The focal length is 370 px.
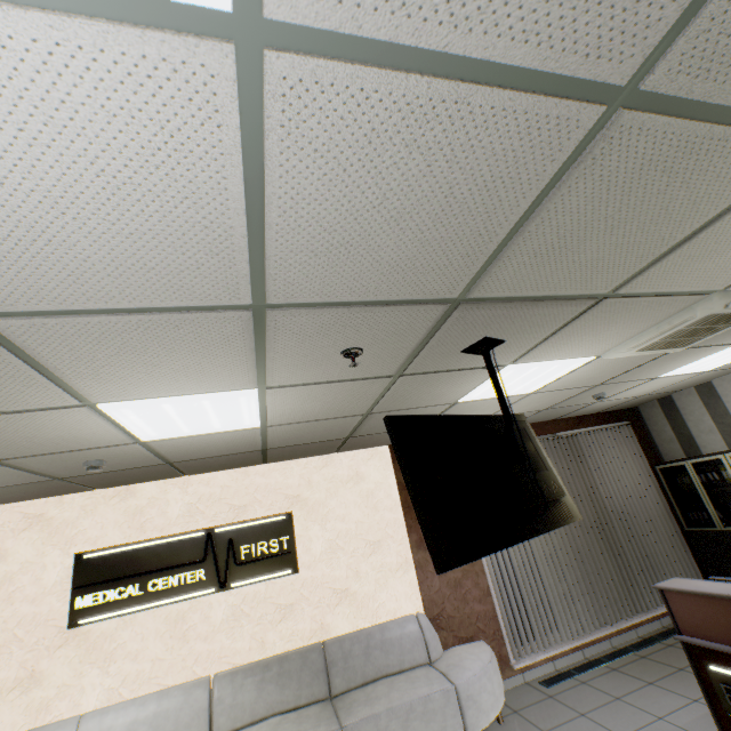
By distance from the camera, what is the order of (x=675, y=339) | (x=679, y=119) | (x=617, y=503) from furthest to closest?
(x=617, y=503) > (x=675, y=339) > (x=679, y=119)

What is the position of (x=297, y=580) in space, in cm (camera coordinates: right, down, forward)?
(-87, 274, 465)

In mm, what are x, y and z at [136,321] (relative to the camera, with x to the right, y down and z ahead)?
(-959, -184, 1531)

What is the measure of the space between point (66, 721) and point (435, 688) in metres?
3.67

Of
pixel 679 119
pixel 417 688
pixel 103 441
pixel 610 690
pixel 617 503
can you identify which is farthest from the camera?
pixel 617 503

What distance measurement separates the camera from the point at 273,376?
2.34 meters

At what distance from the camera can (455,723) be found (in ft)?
12.1

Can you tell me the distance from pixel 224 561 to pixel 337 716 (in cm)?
202

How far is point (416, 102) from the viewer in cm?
92

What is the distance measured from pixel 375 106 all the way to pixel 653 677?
6407mm

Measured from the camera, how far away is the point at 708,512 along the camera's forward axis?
221 inches

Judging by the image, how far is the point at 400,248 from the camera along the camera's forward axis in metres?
1.43

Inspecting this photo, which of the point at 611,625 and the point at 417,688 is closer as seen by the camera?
the point at 417,688

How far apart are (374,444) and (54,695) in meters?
4.30

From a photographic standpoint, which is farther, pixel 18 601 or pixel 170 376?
pixel 18 601

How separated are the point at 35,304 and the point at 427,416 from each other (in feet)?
6.54

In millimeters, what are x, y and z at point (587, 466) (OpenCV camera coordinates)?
(3761, 1711, 6188)

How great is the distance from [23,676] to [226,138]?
5.66 m

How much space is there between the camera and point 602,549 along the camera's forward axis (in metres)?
5.68

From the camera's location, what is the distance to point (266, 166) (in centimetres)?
100

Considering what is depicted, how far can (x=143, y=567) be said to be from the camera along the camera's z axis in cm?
430

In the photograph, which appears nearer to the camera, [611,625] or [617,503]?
[611,625]

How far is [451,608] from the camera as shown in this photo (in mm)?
4941
